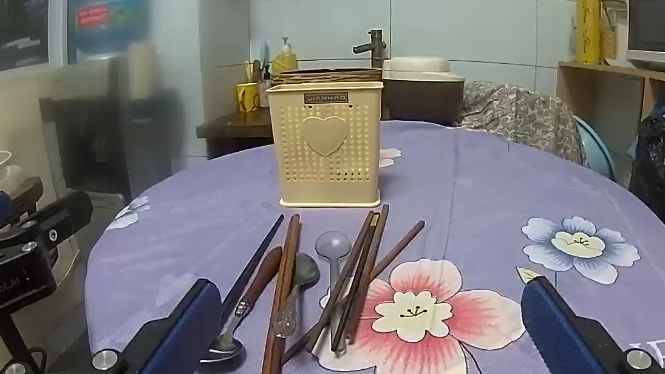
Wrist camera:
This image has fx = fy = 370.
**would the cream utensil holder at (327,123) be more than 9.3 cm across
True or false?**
true

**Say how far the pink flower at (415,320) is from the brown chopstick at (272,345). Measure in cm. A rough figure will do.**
11 cm

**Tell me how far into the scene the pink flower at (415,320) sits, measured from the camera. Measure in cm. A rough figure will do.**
28 cm

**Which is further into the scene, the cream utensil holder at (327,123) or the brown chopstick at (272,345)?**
the cream utensil holder

